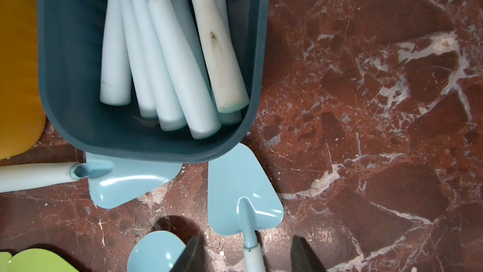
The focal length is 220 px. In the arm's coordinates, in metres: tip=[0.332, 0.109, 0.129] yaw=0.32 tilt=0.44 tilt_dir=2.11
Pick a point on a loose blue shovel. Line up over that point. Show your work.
Loose blue shovel: at (244, 194)
Where the gripper would land: (260, 174)
Gap right in the picture: about -0.015 m
Gap up in the picture: about -0.021 m
Picture right, in the arm's axes = (cos(yaw), sin(yaw)) = (cos(0.32), sin(0.32)) = (0.949, 0.315)
Picture up, in the arm's axes = (-sin(yaw), cos(yaw)) = (-0.315, 0.949)
Move = gap right * picture right + gap up * picture up = -0.015 * (0.949, 0.315) + (-0.021) * (-0.315, 0.949) = (-0.008, -0.025) m
Target = tip + move = (0.332, 0.109) + (-0.008, -0.025) = (0.324, 0.084) m
Distance to move = sqrt((-0.008)^2 + (-0.025)^2) = 0.026 m
Lined up before moving (within 0.02 m)? 0.026 >= 0.02, so no
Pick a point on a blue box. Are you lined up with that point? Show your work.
Blue box: at (69, 126)
Where the gripper would land: (260, 174)
Gap right in the picture: about -0.145 m
Gap up in the picture: about 0.043 m
Picture right, in the arm's axes = (cos(yaw), sin(yaw)) = (cos(0.32), sin(0.32)) = (0.949, 0.315)
Picture up, in the arm's axes = (-sin(yaw), cos(yaw)) = (-0.315, 0.949)
Move = gap right * picture right + gap up * picture up = -0.145 * (0.949, 0.315) + 0.043 * (-0.315, 0.949) = (-0.151, -0.005) m
Target = tip + move = (0.332, 0.109) + (-0.151, -0.005) = (0.181, 0.104) m
Distance to move = sqrt((-0.151)^2 + (-0.005)^2) = 0.151 m
Lined up (within 0.02 m)? 0.151 >= 0.02, so no
